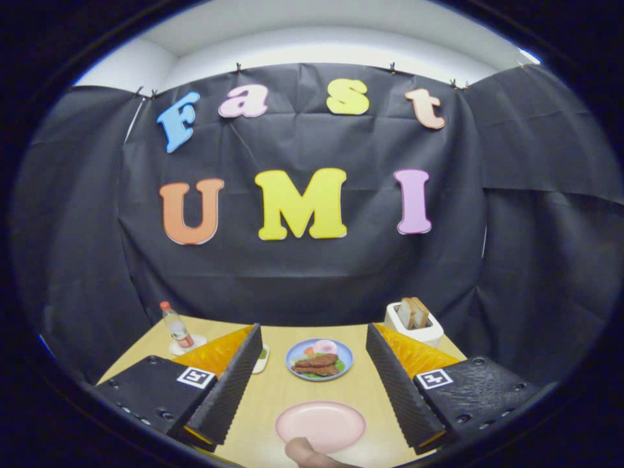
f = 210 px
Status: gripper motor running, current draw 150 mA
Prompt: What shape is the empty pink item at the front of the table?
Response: Round or oval

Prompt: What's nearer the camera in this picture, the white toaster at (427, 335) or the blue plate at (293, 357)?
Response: the white toaster

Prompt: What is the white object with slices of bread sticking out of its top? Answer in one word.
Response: Toaster

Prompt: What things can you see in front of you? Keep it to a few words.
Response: Bottle, toaster with bread, plate of food, pink plate, colourful letters, black curtain

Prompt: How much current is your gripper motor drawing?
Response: My gripper motor is drawing 150 mA.

